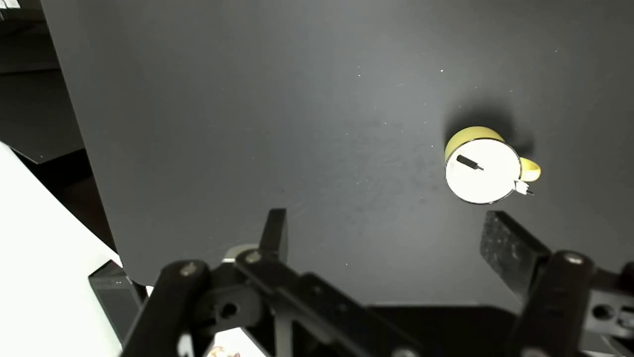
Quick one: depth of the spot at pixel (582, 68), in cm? 48.8 centimeters or so.
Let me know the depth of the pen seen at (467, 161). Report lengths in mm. The camera is 499 millimeters from the pen seen at (467, 161).
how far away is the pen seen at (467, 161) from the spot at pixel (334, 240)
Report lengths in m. Around 0.301 meters, point to point.
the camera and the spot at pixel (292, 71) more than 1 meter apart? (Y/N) N
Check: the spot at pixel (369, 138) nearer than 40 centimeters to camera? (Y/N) N
